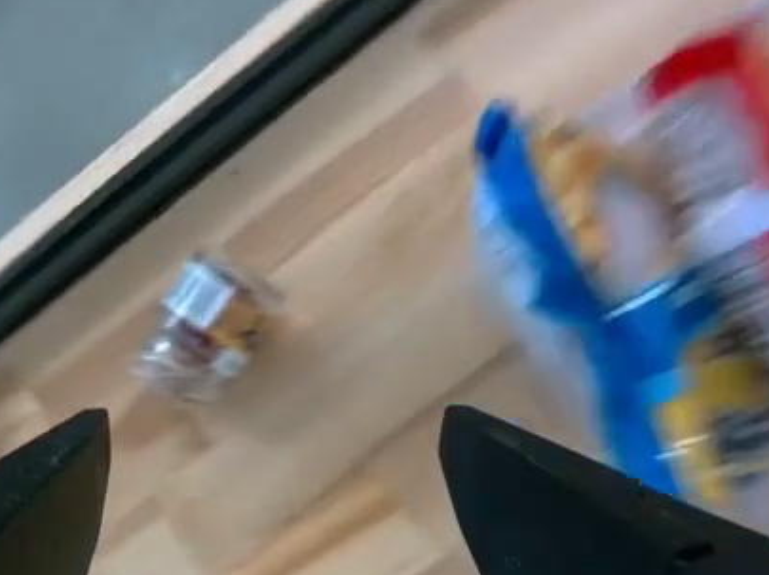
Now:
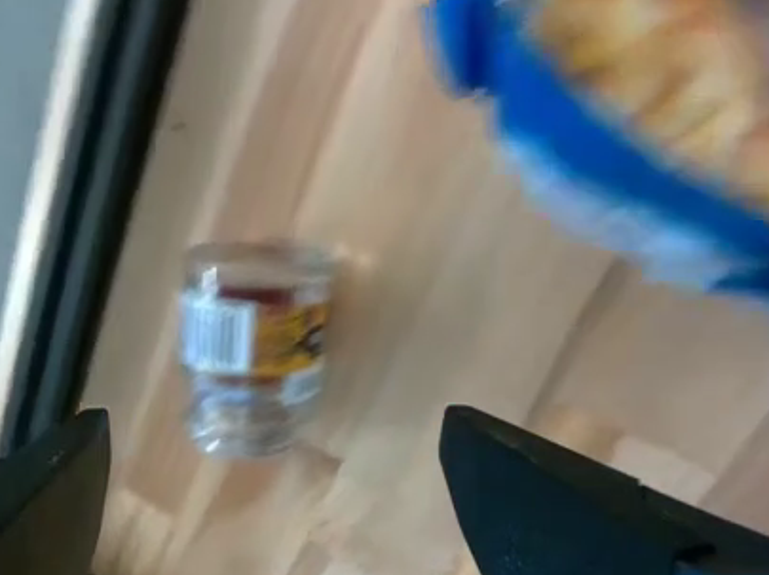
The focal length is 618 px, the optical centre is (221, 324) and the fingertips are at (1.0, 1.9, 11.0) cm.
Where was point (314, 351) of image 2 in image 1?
[249, 346]
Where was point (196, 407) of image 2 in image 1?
[154, 338]
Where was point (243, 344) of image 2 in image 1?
[214, 310]
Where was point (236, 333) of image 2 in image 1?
[213, 300]
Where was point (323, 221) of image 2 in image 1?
[292, 280]
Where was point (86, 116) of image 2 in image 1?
[178, 135]
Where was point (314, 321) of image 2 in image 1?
[260, 325]
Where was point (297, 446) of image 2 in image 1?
[191, 416]
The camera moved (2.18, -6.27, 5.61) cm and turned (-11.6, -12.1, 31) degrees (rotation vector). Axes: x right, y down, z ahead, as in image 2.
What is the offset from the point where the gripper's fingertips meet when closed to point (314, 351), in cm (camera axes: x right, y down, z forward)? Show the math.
Match in image 1: (249, 346)
Lens distortion: small
Without the rotation = (249, 346) rotated by (11.6, 12.1, -31) degrees = (352, 170)
Parallax in y = 170 - 351 = -181 px
Pixels from centre = 170 - 324 = -154 px
Depth = (focal length · move down - pixels from centre · move ahead) / parallax = (618 · (-6.27) - (-154) · 5.61) / (-181) = (-3874.86 - (-863.94)) / (-181) = -3010.92 / (-181) = 16.6 cm
Right of the camera = (x - centre x) · depth / focal length = (314 - 221) · 16.6 / 618 = 2.5 cm
Down from the camera = (y - centre y) · depth / focal length = (351 - 324) · 16.6 / 618 = 0.7 cm
Offset = (right, down, depth) - fingertips = (2.5, 0.7, 16.6) - (1.0, 1.9, 11.0) = (1.5, -1.2, 5.6) cm
Between the fingers? no
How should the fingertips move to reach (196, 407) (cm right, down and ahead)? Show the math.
Match in image 1: (154, 338)
Lens distortion: small
Without the rotation = (154, 338) rotated by (11.6, 12.1, -31) degrees = (262, 216)
Parallax in y = 216 - 407 = -191 px
Pixels from centre = 216 - 324 = -108 px
Depth = (focal length · move down - pixels from centre · move ahead) / parallax = (618 · (-6.27) - (-108) · 5.61) / (-191) = (-3874.86 - (-605.88)) / (-191) = -3268.98 / (-191) = 17.1 cm
Right of the camera = (x - centre x) · depth / focal length = (196 - 221) · 17.1 / 618 = -0.7 cm
Down from the camera = (y - centre y) · depth / focal length = (407 - 324) · 17.1 / 618 = 2.3 cm
Offset = (right, down, depth) - fingertips = (-0.7, 2.3, 17.1) - (1.0, 1.9, 11.0) = (-1.7, 0.4, 6.1) cm
Between the fingers? no
